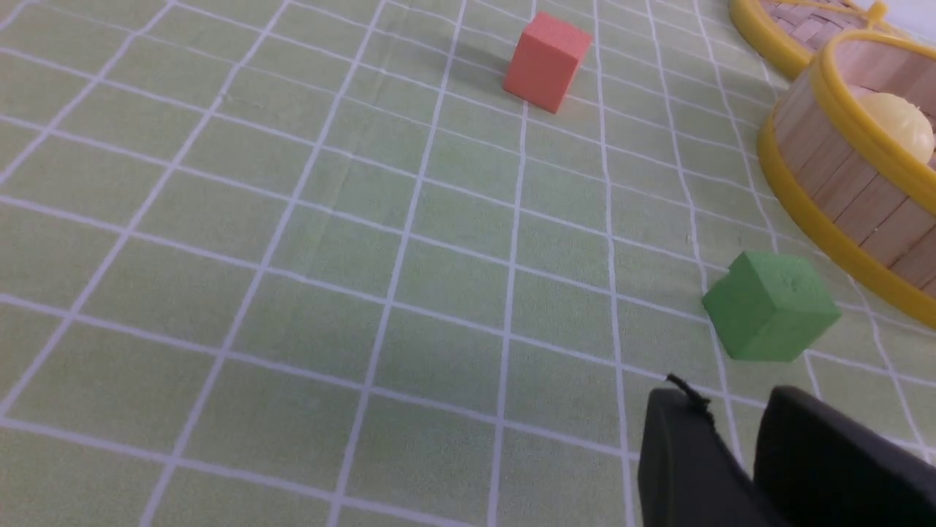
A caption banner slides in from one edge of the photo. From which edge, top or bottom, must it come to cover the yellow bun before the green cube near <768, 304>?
top

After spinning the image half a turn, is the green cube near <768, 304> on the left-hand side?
yes

